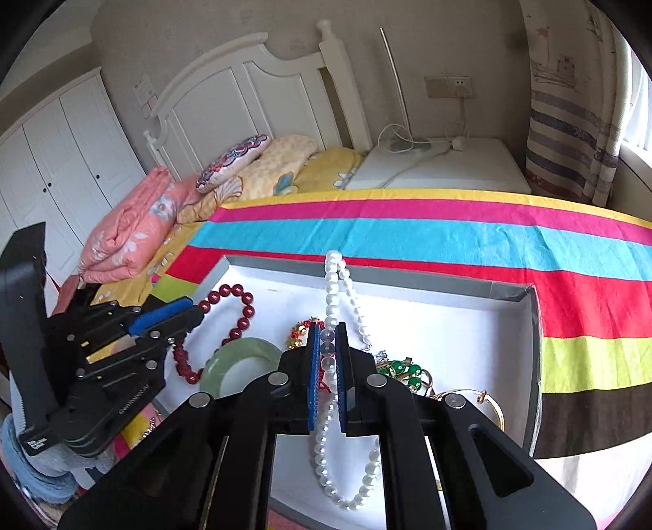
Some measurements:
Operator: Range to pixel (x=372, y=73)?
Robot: approx. 717 mm
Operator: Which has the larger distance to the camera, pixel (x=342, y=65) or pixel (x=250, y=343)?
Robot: pixel (x=342, y=65)
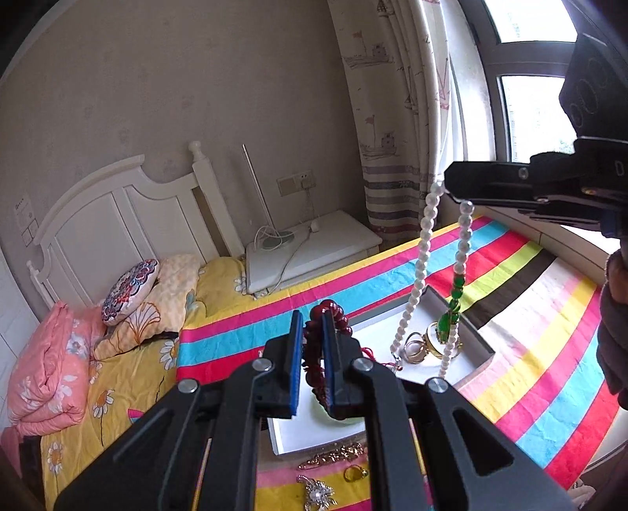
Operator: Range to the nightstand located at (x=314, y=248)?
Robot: approx. 933 mm
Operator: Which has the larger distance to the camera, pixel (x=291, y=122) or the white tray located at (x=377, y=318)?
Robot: pixel (x=291, y=122)
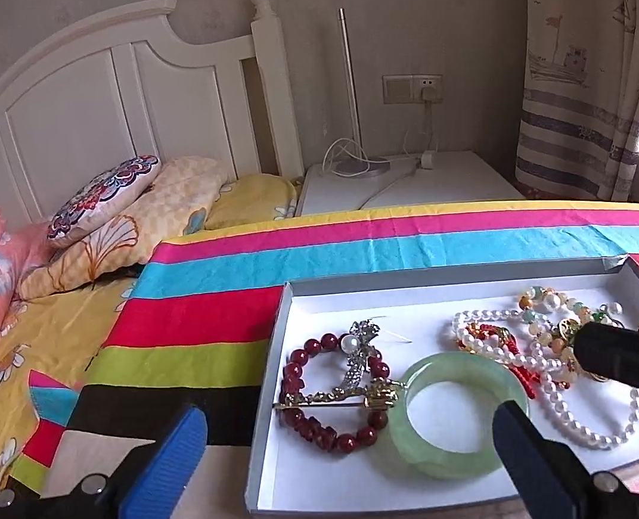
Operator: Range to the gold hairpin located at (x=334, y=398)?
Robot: approx. 198 mm
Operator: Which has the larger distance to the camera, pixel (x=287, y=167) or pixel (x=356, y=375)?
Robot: pixel (x=287, y=167)
